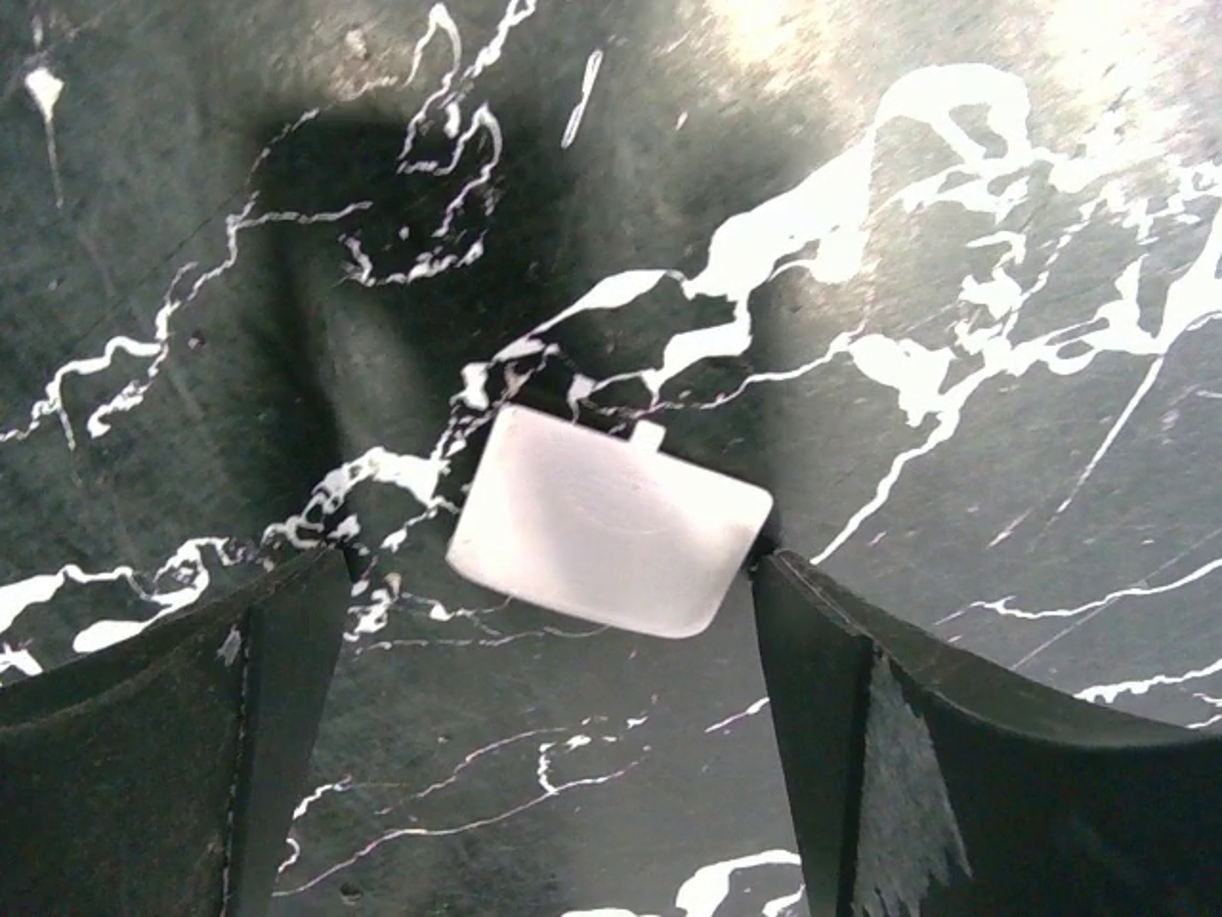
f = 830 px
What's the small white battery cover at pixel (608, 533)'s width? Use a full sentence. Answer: The real-world width of the small white battery cover at pixel (608, 533) is close to 2.0 inches.
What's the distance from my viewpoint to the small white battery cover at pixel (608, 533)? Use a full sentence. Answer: Measured from the camera, the small white battery cover at pixel (608, 533) is 5.7 inches away.
